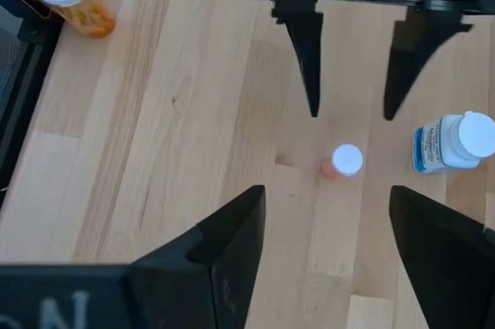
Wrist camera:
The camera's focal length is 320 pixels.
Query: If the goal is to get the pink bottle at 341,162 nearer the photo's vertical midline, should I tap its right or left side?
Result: right
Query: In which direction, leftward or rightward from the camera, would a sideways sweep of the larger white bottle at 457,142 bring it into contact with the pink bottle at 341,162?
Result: leftward
